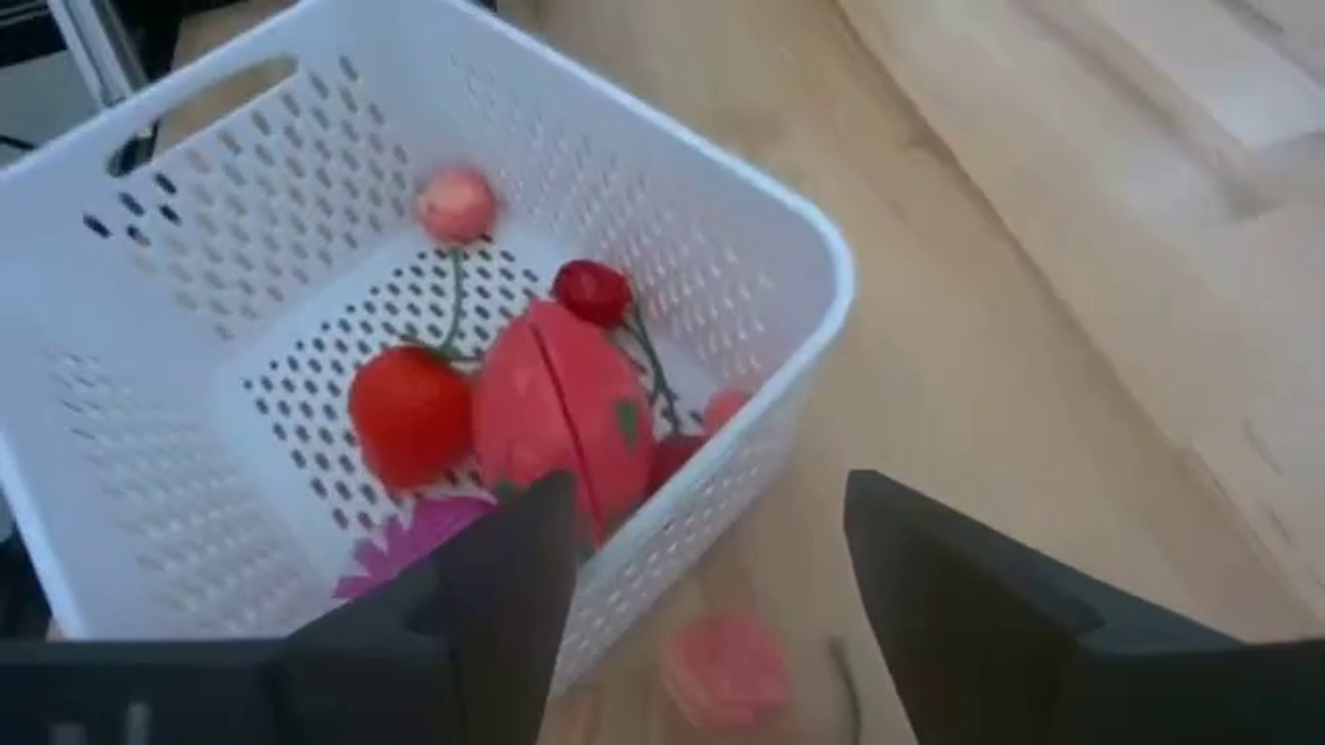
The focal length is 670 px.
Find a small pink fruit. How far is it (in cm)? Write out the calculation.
Location: (458, 203)
Edge pixels: (422, 223), (489, 189)
Size in pixels = sqrt((489 - 422)^2 + (223 - 189)^2) = 75 px
Physical size: about 2.7 cm
Distance = focal length * physical size / size in pixels = 670 * 2.7 / 75 = 24.1 cm
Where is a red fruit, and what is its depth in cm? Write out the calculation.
Location: (406, 390)
Edge pixels: (392, 347), (434, 479)
Size in pixels = sqrt((434 - 392)^2 + (479 - 347)^2) = 139 px
Physical size: about 4.0 cm
Distance = focal length * physical size / size in pixels = 670 * 4.0 / 139 = 19.3 cm
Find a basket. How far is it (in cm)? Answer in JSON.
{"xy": [218, 272], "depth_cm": 22.1}
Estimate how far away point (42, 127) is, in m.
0.332
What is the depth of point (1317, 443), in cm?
17.9
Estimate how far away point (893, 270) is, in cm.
22.6
